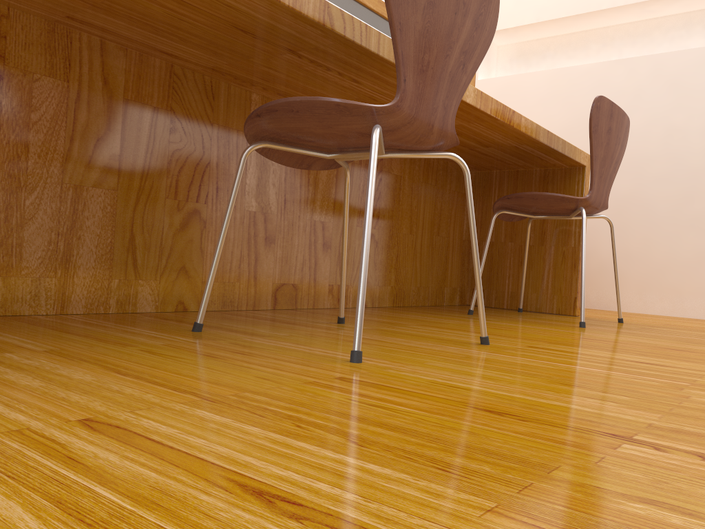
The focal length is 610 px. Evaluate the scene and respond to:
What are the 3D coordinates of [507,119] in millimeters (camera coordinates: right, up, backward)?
(434, 405, -1707)

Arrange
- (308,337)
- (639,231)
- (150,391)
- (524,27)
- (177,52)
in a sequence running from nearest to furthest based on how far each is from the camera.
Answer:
(150,391)
(308,337)
(177,52)
(639,231)
(524,27)

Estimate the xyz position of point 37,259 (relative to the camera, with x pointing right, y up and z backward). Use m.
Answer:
(-0.60, 0.01, -1.16)

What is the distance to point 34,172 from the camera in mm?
1146

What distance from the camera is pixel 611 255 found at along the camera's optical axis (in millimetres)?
2922

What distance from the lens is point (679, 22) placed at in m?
2.98

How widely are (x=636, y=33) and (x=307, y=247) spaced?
2.36 m

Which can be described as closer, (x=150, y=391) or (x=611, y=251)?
(x=150, y=391)

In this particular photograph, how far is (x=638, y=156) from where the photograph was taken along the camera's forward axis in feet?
9.40

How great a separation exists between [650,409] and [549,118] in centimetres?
272

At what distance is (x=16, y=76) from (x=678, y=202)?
104 inches

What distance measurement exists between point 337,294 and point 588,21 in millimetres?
2238

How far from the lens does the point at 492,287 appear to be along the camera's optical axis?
2.47m

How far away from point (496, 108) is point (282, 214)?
644 mm

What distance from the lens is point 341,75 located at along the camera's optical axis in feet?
4.48

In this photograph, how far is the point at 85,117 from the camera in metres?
1.22

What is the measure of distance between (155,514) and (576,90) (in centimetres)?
316

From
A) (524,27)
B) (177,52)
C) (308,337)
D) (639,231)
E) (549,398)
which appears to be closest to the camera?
(549,398)

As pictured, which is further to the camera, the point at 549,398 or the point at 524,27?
the point at 524,27

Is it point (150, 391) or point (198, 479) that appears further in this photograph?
point (150, 391)

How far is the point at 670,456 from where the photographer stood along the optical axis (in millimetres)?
491

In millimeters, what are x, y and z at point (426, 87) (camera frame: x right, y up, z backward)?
(123, 296, -1019)

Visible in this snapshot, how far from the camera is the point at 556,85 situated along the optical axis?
3120 mm
